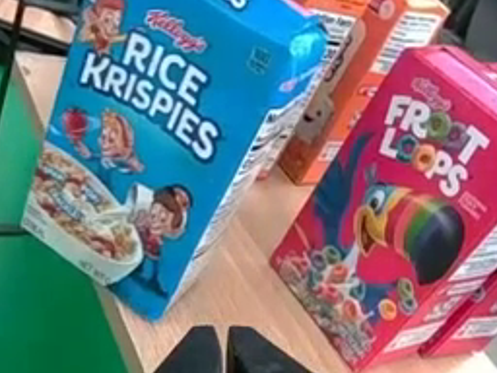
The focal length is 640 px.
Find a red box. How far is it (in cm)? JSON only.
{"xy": [453, 171], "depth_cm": 23.4}
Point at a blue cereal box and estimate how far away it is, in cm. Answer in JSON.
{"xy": [193, 61], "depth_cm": 20.0}
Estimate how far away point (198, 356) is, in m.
0.092
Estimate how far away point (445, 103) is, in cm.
23.3
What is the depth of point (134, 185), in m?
0.228
